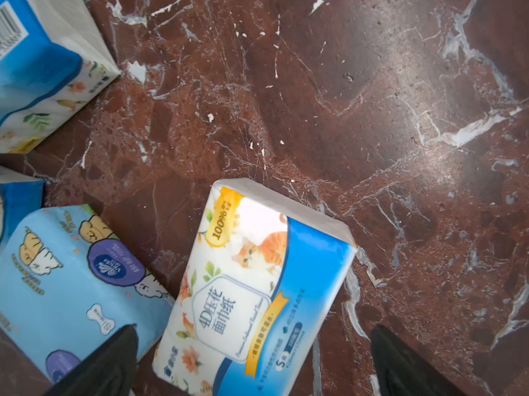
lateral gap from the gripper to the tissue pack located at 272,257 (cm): 0.8 to the right
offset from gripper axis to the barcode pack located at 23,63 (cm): 15.3 to the left; 9.7 up
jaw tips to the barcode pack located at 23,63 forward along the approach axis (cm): 11.1
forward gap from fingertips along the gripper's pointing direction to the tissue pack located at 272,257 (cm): 3.9
